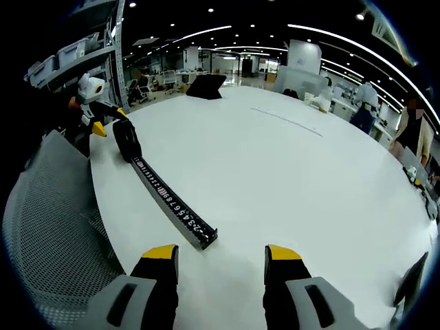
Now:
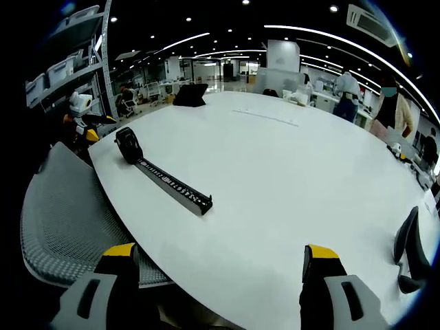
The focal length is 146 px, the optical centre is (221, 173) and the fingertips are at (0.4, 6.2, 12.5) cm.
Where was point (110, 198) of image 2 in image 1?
[98, 202]
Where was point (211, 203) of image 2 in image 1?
[215, 236]
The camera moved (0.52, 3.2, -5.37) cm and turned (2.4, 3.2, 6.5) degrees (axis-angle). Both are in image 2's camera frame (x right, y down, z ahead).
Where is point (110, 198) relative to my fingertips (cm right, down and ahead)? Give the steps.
Match in image 1: (98, 202)
Lens distortion: too large to triangulate
Depth ≈ 22.7 cm
Right of the camera ≈ -22.1 cm
Down from the camera ≈ 4.9 cm
Offset = (right, down, depth) - fingertips = (-22.1, 4.9, 22.7) - (0.4, 6.2, 12.5) = (-22.5, -1.3, 10.2) cm
Between the fingers? no
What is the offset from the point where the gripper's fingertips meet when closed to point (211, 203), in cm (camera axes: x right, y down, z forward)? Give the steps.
Match in image 1: (215, 236)
Lens distortion: small
Corrected for the turn = (215, 236) rotated by (-2.4, -3.2, -6.5) degrees = (214, 244)
Shift in y = 244 - 203 = 41 px
Pixels from centre = 244 - 173 = 71 px
Depth = (focal length × move down - pixels from centre × move ahead) / shift = (146 × 3.2 - 71 × (-5.37)) / 41 = (467.2 - (-381.27)) / 41 = 848.47 / 41 = 20.7 cm
Right of the camera = (x - centre x) × depth / focal length = (211 - 221) × 20.7 / 146 = -1.4 cm
Down from the camera = (y - centre y) × depth / focal length = (203 - 173) × 20.7 / 146 = 4.3 cm
Offset = (right, down, depth) - fingertips = (-1.4, 4.3, 20.7) - (0.4, 6.2, 12.5) = (-1.8, -1.9, 8.2) cm
Between the fingers? no
